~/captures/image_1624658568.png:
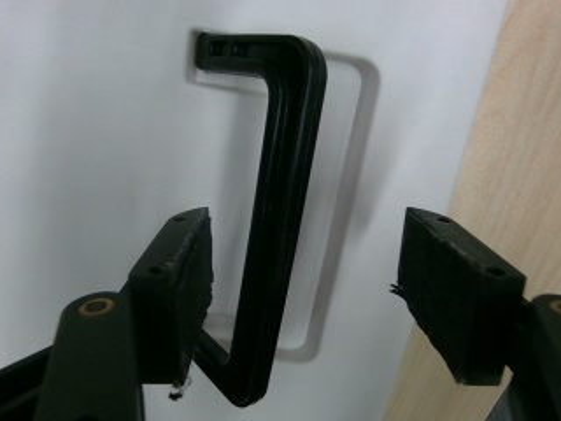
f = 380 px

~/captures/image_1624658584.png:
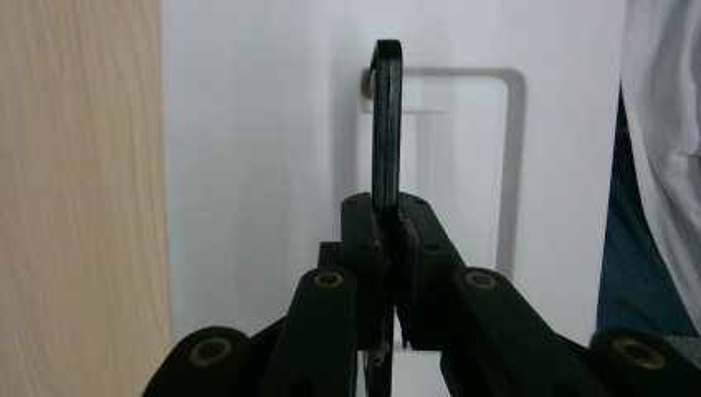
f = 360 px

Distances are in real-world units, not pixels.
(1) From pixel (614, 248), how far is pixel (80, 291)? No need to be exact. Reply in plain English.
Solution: That's roughly 488 millimetres.
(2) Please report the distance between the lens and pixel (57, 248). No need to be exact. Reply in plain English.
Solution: It's about 324 millimetres away.
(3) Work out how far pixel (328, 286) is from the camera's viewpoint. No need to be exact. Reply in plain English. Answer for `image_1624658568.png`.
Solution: Approximately 144 millimetres.
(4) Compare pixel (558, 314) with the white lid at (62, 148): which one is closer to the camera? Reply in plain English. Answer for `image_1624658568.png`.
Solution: It's pixel (558, 314).
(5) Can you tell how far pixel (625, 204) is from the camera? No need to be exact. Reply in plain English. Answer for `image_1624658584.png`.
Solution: 320 millimetres or so.
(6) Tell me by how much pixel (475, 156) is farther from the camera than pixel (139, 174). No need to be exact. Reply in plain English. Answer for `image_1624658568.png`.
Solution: 27 millimetres, approximately.
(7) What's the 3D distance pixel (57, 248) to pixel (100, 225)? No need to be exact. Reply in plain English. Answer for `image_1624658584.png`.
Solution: approx 50 millimetres
